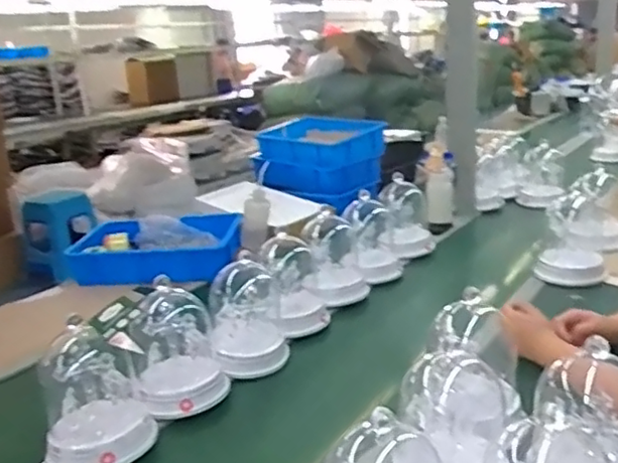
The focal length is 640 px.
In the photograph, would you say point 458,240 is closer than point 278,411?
No

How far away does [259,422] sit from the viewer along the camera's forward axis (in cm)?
98.6

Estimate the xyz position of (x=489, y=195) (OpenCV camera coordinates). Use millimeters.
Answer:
(579, -115, 2045)

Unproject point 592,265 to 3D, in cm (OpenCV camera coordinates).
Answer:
(63.7, 7.6, 143.3)

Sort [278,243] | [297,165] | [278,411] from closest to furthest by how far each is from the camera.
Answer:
[278,411], [278,243], [297,165]

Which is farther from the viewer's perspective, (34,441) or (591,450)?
(34,441)

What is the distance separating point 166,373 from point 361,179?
3.992 ft

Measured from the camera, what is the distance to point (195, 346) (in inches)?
42.93

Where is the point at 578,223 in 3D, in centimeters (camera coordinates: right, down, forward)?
(68.1, -1.9, 161.3)

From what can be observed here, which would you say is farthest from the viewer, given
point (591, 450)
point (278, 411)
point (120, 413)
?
point (278, 411)

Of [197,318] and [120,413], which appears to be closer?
[120,413]

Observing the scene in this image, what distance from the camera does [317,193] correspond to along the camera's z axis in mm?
1985

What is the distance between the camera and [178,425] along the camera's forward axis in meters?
0.982

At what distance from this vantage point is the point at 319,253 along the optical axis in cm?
141.8

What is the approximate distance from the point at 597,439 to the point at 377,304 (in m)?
0.767

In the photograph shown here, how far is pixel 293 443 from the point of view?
0.962m

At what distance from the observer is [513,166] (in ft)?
7.516

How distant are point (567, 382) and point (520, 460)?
0.565 ft

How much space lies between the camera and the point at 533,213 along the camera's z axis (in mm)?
2109

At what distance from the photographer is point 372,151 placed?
211.4 centimetres

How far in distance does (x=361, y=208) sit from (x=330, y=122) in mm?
969

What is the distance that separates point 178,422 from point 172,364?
0.337ft

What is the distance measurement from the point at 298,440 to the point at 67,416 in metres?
0.340
